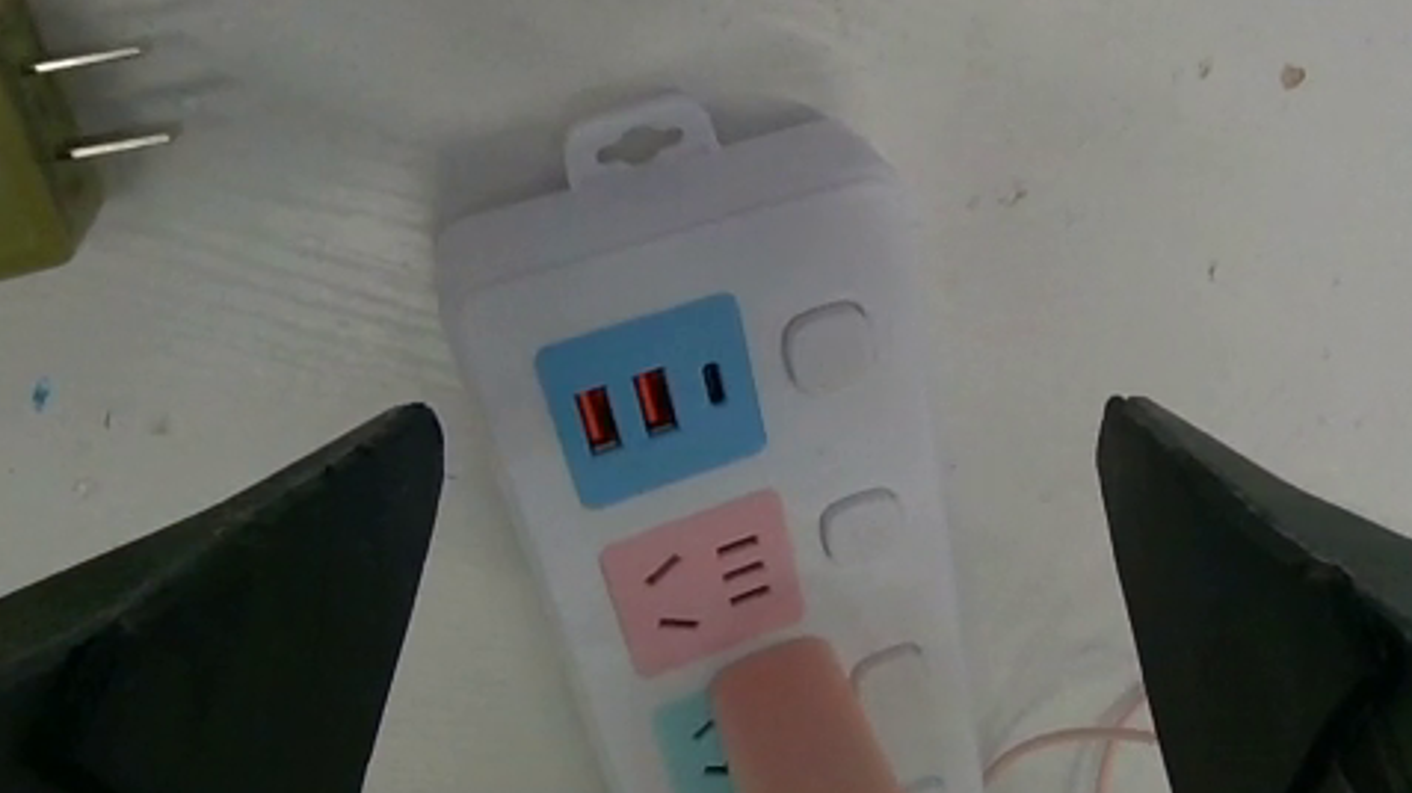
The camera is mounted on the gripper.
The scene depth at the power strip is nineteen centimetres.
The socket @ column 703, row 587 appears at a camera distance of twenty-one centimetres.
The breadth of the socket @ column 703, row 587 is about three centimetres.
